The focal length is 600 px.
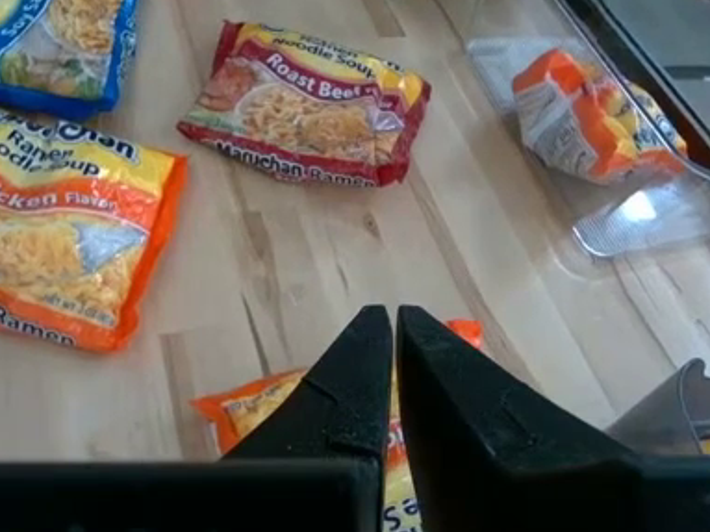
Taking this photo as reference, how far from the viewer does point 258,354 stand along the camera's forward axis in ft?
0.969

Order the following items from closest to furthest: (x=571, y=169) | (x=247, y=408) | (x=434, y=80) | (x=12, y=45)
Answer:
(x=247, y=408), (x=12, y=45), (x=571, y=169), (x=434, y=80)

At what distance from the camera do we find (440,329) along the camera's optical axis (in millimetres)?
96

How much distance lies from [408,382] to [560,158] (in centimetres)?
33.4

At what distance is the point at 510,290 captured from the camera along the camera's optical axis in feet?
1.160

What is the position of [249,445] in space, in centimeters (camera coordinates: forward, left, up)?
(6.1, 1.1, -1.8)

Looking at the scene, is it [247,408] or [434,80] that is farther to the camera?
[434,80]

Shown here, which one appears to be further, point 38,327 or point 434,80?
point 434,80

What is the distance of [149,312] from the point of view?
29.2 cm

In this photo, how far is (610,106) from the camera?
366mm

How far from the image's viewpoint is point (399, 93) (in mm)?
378

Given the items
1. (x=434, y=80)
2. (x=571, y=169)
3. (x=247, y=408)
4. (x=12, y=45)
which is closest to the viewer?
(x=247, y=408)

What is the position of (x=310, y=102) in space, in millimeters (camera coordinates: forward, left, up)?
(356, 26, 97)

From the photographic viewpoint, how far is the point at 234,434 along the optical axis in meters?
0.254

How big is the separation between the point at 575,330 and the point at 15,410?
0.286m

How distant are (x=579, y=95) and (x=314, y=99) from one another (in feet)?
0.551

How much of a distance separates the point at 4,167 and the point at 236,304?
12.8 centimetres

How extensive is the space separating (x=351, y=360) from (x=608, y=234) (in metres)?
0.333

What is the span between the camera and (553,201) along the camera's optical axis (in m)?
0.401

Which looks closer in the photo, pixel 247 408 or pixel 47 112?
pixel 247 408

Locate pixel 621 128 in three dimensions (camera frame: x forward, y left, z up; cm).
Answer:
(35.9, -15.9, 8.2)

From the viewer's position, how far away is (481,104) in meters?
0.438

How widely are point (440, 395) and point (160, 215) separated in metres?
0.257
